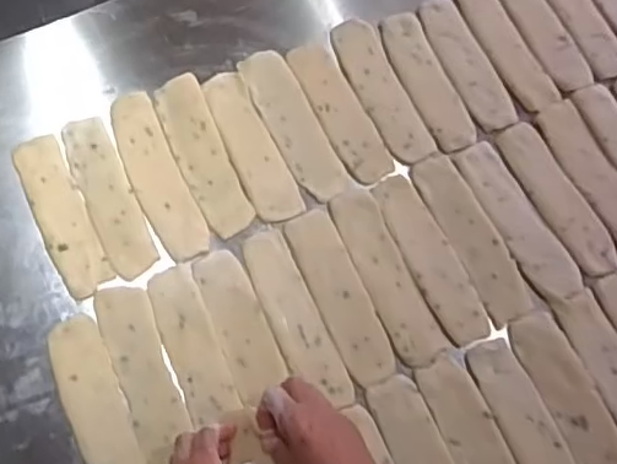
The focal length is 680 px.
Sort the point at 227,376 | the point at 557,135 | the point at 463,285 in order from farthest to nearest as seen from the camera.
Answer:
the point at 557,135, the point at 463,285, the point at 227,376

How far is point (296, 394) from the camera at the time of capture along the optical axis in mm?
658

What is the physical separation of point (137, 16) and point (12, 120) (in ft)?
0.690

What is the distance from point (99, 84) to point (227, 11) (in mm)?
192

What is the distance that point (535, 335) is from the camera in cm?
79.5

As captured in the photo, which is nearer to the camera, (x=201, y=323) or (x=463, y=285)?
(x=201, y=323)

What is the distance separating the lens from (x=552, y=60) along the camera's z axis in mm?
910

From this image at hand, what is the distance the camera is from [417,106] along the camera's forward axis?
0.857 meters

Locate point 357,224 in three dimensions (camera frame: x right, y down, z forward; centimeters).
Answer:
(5.2, -1.1, 79.5)

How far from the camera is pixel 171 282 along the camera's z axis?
73.7 centimetres

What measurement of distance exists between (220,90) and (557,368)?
478 millimetres

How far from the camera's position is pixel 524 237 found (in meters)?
0.833

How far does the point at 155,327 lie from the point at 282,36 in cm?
39.8

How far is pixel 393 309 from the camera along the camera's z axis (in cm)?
77.4

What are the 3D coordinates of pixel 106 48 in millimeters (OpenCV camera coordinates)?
(-249, -227, 803)

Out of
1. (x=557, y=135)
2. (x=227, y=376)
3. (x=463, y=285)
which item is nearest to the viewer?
(x=227, y=376)

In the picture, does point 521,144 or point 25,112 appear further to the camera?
point 521,144

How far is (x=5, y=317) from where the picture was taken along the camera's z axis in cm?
69.7

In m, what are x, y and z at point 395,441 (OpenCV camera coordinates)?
(0.083, 0.209, 0.737)

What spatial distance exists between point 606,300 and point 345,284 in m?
0.288

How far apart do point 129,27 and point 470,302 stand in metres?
0.518

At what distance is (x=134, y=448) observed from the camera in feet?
2.233

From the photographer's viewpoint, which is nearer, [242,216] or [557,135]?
[242,216]
